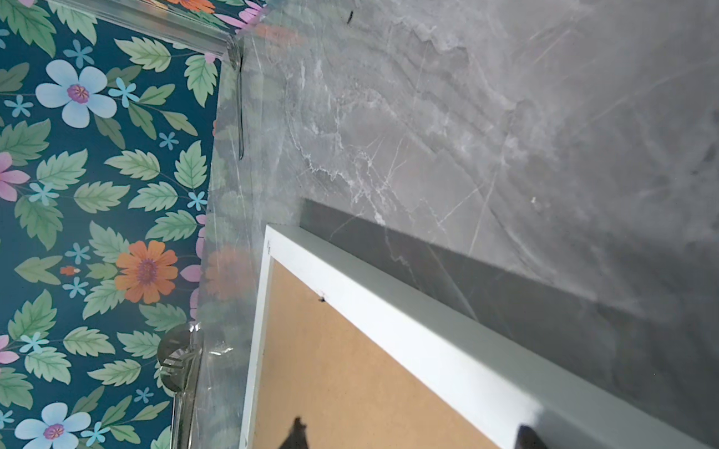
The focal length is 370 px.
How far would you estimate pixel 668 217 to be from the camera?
8.8cm

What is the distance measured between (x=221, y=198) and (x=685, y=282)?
56.4 centimetres

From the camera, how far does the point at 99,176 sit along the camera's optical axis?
665 mm

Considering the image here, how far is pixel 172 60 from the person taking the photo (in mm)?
686

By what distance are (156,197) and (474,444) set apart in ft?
2.34

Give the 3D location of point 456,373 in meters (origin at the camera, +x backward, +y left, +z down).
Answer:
(-0.115, -0.032, 0.045)

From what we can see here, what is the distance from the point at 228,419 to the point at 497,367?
17.02 inches

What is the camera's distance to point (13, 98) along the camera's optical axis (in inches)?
23.89

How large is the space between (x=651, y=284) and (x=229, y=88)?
0.59 m

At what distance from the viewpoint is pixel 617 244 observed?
0.10 m

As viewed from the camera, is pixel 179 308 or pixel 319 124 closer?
pixel 319 124

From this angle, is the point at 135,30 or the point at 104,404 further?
the point at 104,404

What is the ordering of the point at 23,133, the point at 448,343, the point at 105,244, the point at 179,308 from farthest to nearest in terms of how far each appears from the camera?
the point at 179,308 > the point at 105,244 > the point at 23,133 > the point at 448,343

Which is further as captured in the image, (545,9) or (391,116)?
(391,116)

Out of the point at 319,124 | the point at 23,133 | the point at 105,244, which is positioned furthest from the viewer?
the point at 105,244

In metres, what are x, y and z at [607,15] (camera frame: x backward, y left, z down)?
(-0.107, -0.077, -0.060)

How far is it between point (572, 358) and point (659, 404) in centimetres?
2.4

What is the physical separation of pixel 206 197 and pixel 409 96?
2.065 ft

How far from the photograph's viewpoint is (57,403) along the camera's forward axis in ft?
2.25

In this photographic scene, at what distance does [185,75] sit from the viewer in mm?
698

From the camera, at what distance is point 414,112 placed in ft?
0.61

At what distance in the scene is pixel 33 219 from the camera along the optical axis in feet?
2.09

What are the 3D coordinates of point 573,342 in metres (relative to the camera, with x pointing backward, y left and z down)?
(-0.106, -0.067, 0.035)
